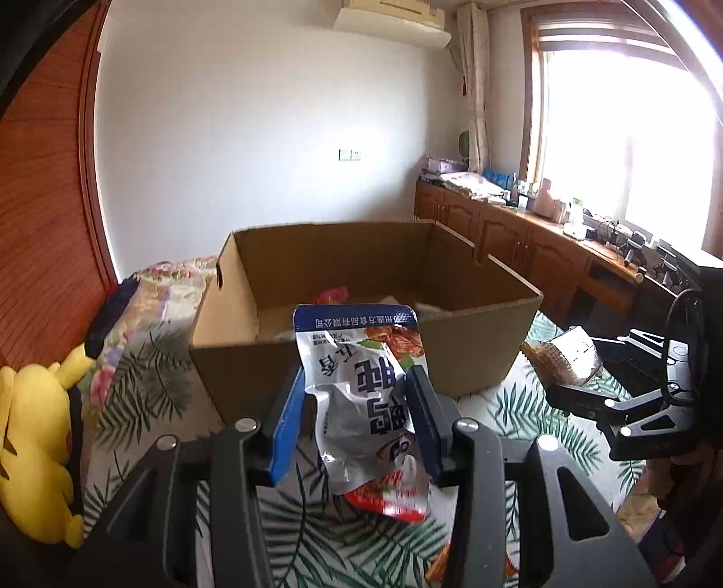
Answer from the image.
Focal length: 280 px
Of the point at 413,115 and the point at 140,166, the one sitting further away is the point at 413,115.
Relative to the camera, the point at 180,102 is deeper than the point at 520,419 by 0.9 metres.
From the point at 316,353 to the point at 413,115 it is 2.3 metres.
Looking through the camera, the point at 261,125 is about 1.5 metres away.
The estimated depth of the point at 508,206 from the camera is 1.5 metres.
